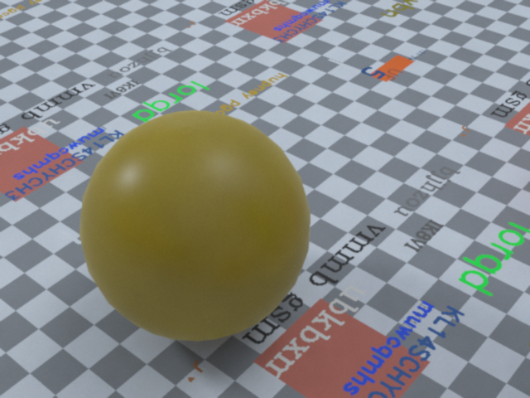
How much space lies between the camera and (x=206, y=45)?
41.3 cm

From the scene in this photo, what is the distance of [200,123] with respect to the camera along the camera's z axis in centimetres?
22.3

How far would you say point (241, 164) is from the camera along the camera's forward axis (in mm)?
215

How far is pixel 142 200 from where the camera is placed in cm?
20.9

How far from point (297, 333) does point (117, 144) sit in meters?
0.09

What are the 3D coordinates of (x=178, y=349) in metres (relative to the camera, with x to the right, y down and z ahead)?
(-0.028, 0.049, 0.250)

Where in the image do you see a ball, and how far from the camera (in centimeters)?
(195, 225), 20.6 centimeters

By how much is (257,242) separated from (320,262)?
0.07 meters

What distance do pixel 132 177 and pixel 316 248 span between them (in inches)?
3.76

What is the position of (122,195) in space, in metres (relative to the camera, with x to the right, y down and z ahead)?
(-0.040, -0.001, 0.212)

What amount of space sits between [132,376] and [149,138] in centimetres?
7.8

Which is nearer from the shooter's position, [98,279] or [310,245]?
[98,279]

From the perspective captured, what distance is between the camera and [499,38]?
0.41m

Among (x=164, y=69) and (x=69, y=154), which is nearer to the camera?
(x=69, y=154)

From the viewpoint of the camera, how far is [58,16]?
0.45 metres

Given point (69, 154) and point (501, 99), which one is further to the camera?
point (501, 99)

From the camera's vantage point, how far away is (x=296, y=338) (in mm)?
252

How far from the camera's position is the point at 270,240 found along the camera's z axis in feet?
0.70
